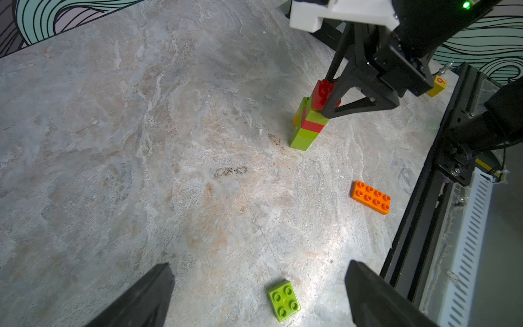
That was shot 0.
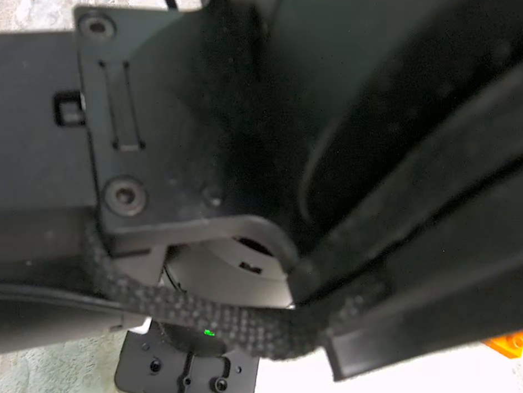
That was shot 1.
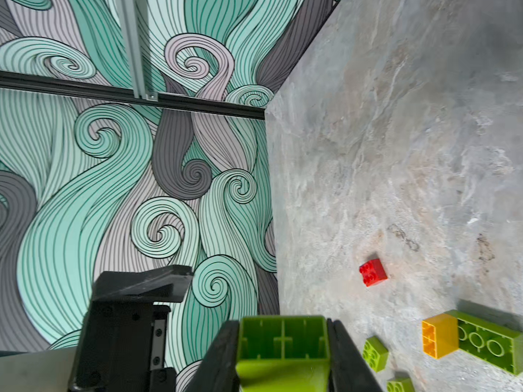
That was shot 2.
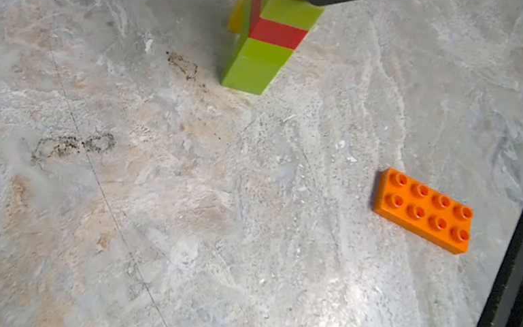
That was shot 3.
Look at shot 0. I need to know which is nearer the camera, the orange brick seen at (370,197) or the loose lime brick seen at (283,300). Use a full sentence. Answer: Between the orange brick seen at (370,197) and the loose lime brick seen at (283,300), the one closer to the camera is the loose lime brick.
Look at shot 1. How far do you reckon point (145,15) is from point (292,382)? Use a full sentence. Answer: The direct distance between point (145,15) and point (292,382) works out to 0.254 meters.
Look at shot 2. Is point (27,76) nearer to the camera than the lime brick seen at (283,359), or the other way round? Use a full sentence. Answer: Depth-wise, of the lime brick seen at (283,359) and point (27,76), the nearer is the lime brick seen at (283,359).
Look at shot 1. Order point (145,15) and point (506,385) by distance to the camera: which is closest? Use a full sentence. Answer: Checking point (145,15) against point (506,385), the one with less depth is point (145,15).
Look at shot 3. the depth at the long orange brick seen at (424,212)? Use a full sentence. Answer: The long orange brick seen at (424,212) sits 0.359 meters from the camera.
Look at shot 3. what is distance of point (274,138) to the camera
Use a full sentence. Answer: From the lens, point (274,138) is about 0.342 meters away.
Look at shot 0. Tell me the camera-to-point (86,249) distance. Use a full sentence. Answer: Measured from the camera, point (86,249) is 0.241 meters away.
